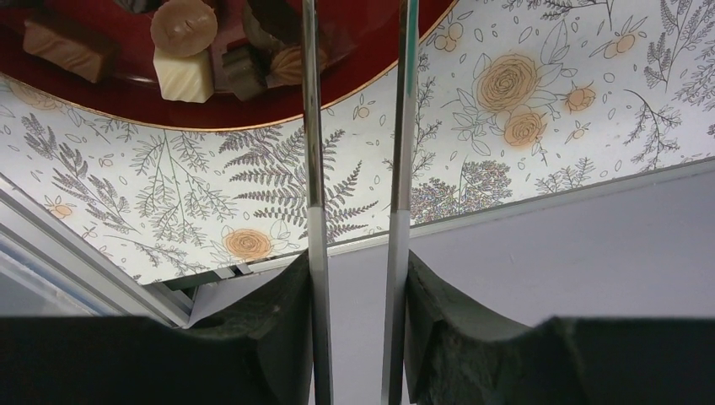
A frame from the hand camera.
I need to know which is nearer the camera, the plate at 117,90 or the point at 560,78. the plate at 117,90
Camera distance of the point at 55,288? around 33.7 cm
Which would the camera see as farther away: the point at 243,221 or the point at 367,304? the point at 367,304
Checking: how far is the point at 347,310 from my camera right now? around 36.2 cm
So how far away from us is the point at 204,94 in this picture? around 20.3 cm
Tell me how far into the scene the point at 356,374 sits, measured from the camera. around 32.2 cm
